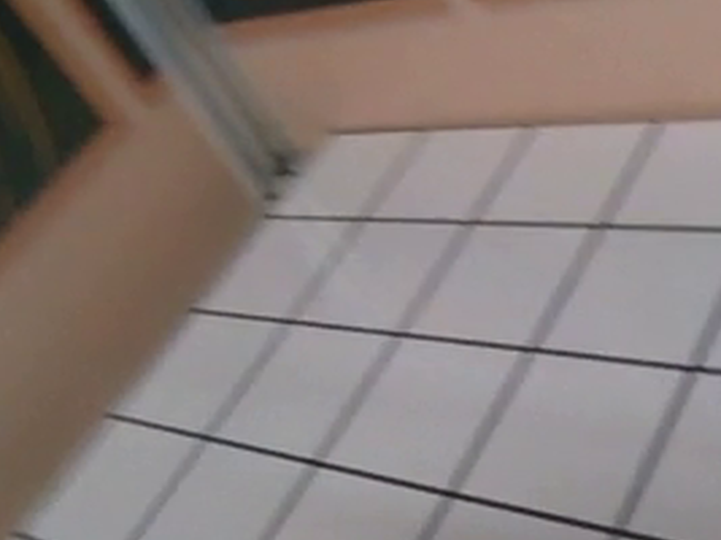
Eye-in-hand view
Depth comparison between pixel <336, 66> and pixel <565, 195>: which is farther? Answer in JSON.

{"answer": "pixel <336, 66>"}

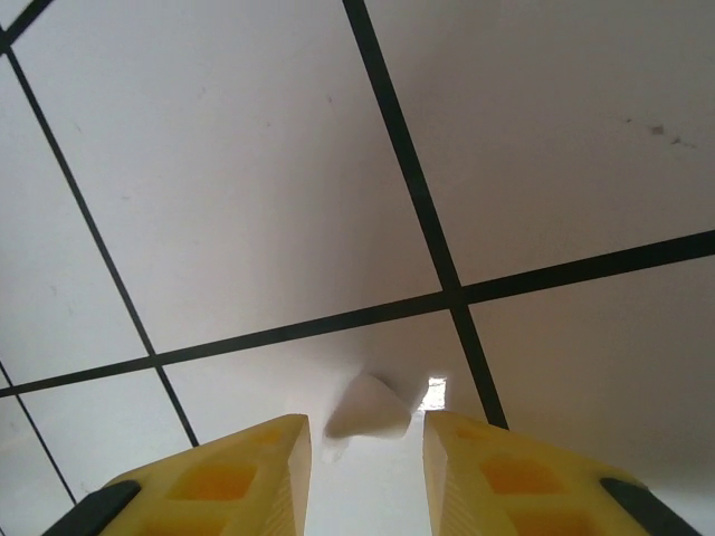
Depth comparison between pixel <699, 170> and pixel <222, 286>: which is farther? Answer in JSON.

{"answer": "pixel <222, 286>"}

